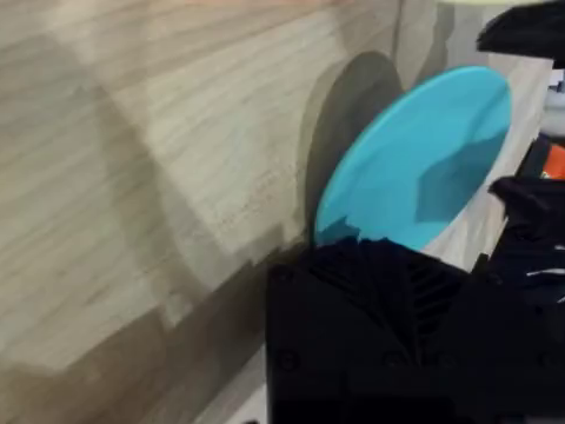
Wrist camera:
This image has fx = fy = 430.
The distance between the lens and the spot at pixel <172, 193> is 0.117 meters.
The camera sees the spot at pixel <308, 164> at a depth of 0.174 meters.
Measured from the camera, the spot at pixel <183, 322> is 0.132 meters away.
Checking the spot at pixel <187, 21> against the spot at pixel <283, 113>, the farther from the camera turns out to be the spot at pixel <283, 113>.
